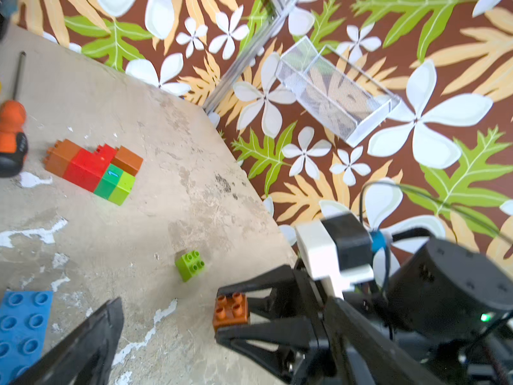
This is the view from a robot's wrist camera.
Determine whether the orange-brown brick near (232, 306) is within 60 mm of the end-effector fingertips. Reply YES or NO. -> NO
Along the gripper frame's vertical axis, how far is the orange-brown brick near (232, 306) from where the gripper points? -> 96 mm down
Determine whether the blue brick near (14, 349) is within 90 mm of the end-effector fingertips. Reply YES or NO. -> NO
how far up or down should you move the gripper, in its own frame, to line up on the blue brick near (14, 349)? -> 84 mm down
